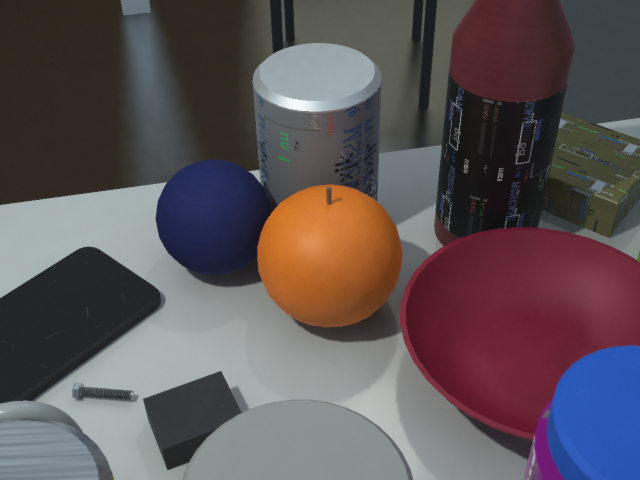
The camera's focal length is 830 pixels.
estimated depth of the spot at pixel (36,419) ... 11.6 in
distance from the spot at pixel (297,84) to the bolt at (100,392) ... 7.8 in
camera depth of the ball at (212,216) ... 18.1 in
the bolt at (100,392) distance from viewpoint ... 17.0 in
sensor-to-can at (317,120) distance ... 17.8 in
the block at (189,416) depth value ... 16.0 in
